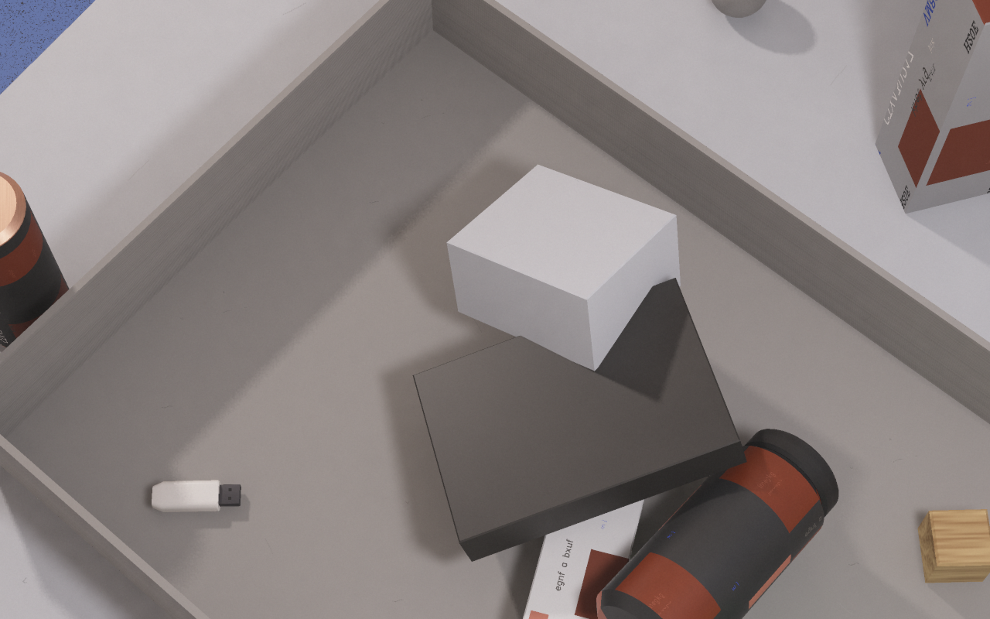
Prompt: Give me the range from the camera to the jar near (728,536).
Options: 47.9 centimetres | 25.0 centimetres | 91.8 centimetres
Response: 91.8 centimetres

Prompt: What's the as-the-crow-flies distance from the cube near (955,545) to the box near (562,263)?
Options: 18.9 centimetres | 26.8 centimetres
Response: 26.8 centimetres

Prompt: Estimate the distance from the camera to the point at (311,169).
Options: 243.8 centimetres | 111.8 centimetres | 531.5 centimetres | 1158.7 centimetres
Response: 111.8 centimetres

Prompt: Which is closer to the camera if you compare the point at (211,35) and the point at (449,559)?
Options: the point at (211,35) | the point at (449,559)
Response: the point at (449,559)

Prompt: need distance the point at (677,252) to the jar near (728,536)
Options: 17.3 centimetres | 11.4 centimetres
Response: 17.3 centimetres

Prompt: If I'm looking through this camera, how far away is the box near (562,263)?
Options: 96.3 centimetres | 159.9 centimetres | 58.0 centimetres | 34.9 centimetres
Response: 96.3 centimetres

